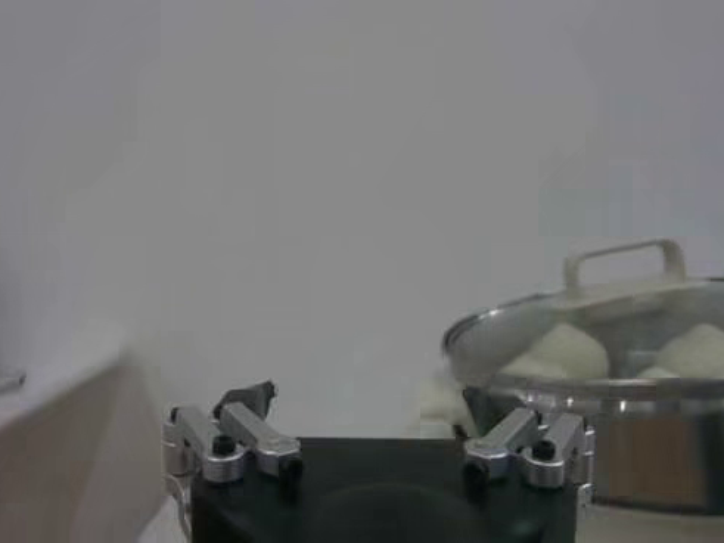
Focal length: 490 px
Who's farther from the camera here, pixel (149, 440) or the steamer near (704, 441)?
pixel (149, 440)

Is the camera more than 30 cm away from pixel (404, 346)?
yes

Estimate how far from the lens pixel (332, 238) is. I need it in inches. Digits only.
28.6

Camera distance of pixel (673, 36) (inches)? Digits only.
25.3

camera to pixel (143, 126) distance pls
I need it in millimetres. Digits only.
716

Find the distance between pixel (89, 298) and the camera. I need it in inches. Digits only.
29.1

